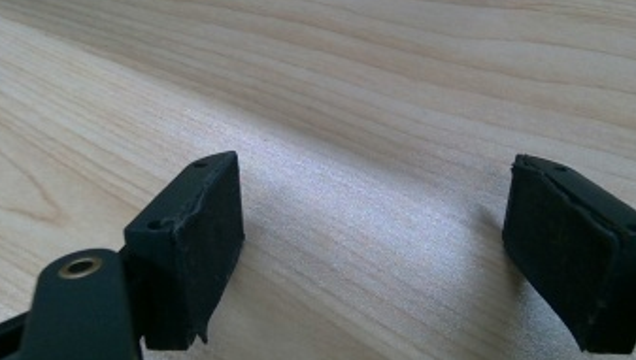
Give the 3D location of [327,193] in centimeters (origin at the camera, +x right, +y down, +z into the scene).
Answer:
(0.3, 0.4, 11.1)

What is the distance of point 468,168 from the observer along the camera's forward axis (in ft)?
0.370

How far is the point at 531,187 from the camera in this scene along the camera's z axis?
0.081 metres

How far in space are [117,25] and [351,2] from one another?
82mm

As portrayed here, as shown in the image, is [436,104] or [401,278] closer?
[401,278]

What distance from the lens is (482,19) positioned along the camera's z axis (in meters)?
0.139

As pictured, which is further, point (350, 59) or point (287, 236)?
point (350, 59)

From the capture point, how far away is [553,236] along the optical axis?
0.243 ft

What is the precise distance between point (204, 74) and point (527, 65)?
10.4 centimetres

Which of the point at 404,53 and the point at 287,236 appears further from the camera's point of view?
the point at 404,53

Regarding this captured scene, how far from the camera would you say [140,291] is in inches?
2.59

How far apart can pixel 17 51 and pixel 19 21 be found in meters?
0.015

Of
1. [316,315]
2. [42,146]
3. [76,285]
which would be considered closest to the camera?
[76,285]

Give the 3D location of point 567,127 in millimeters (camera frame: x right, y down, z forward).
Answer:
(75, -16, 118)

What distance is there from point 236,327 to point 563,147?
0.332 ft

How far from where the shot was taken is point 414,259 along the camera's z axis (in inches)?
4.02

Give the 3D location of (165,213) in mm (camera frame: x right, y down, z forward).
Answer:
(-25, 6, 69)

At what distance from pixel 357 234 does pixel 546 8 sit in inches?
4.32

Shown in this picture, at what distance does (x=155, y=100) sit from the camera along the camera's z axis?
0.128 m

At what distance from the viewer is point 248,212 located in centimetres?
11.0

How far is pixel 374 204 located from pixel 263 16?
80 mm

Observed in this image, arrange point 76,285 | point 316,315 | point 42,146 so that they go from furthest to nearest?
point 42,146 > point 316,315 > point 76,285

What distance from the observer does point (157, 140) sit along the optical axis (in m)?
0.121
